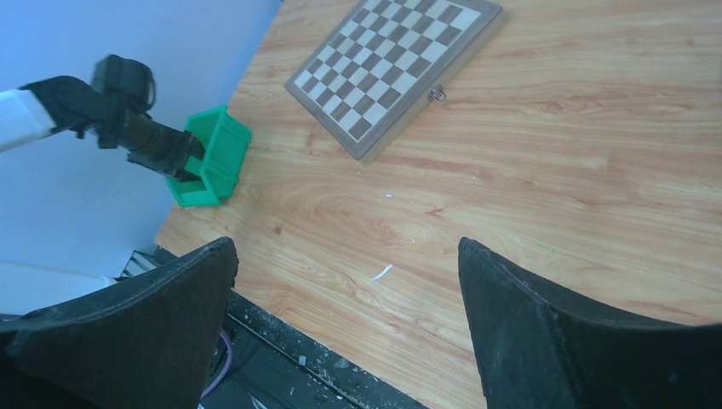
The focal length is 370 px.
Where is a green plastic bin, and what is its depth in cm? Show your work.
Position in the image: (219, 131)
Opposite edges: (193, 205), (227, 108)
Span in the image = √((227 − 193)² + (205 − 108)²) = 103 px
True span ≈ 19.3 cm
Depth = focal length × true span ÷ span in the image = 370 × 19.3 ÷ 103 = 69.3 cm
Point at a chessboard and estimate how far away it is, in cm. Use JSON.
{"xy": [402, 44], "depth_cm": 56.8}
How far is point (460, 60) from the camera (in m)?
0.507
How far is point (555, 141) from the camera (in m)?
0.406
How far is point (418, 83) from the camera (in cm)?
51.8
